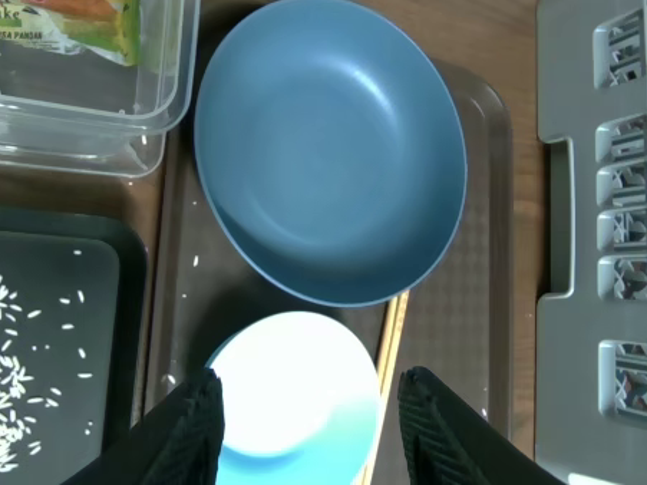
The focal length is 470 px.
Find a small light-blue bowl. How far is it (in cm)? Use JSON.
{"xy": [330, 155], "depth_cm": 34.6}
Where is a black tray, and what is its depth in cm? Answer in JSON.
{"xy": [35, 240], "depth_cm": 25.6}
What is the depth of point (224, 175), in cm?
30.8
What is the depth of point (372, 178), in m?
0.362
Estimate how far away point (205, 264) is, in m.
0.298
